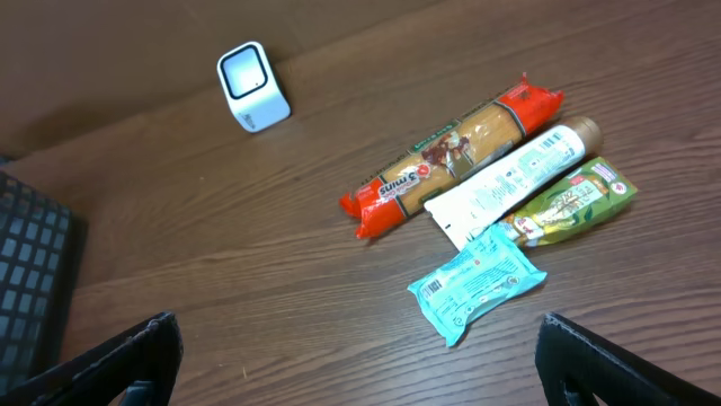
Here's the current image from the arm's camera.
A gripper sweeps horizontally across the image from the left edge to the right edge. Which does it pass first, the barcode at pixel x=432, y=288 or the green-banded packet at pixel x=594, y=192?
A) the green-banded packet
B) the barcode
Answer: B)
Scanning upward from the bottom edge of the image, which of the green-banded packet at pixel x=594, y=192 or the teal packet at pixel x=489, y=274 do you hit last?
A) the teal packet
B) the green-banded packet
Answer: B)
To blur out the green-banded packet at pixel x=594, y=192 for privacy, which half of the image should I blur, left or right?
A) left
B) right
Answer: B)
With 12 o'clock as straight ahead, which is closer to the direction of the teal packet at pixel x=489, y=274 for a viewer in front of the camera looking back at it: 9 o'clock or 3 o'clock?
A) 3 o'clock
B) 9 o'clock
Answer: B)
